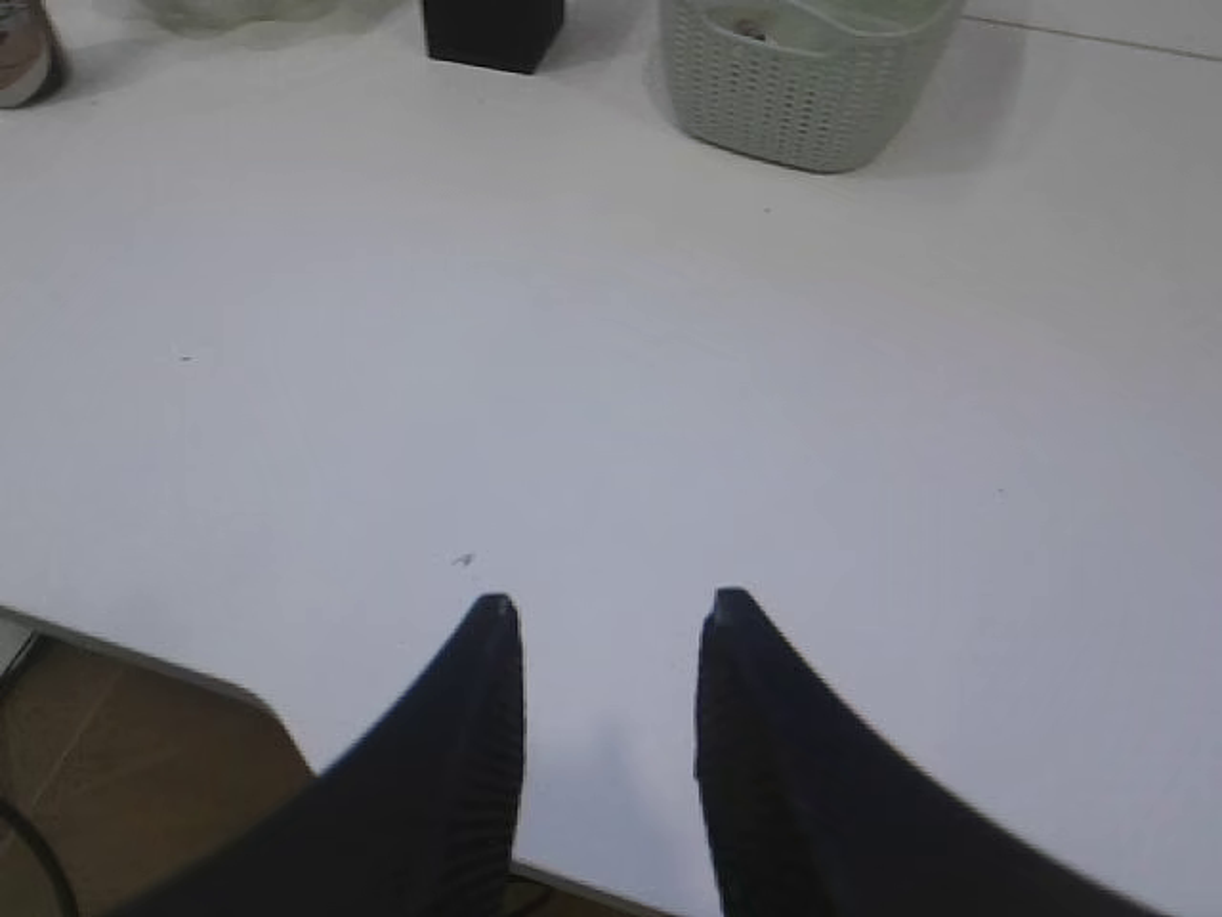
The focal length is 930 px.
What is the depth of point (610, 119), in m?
0.563
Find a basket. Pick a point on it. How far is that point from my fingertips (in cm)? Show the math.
Where the fingertips would meet: at (605, 617), depth ~ 12.1 cm
Basket: at (808, 85), depth ~ 47.9 cm
Forward = object depth - fingertip depth = 47.9 - 12.1 = 35.8 cm
Right of the fingertips ~ 10.0 cm
Down from the fingertips ~ -19.6 cm
Straight-line distance = sqrt(forward**2 + right**2 + down**2) = sqrt(35.8**2 + 10.0**2 + (-19.6)**2) = 42.0 cm
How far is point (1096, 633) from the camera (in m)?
0.356
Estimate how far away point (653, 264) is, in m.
0.483
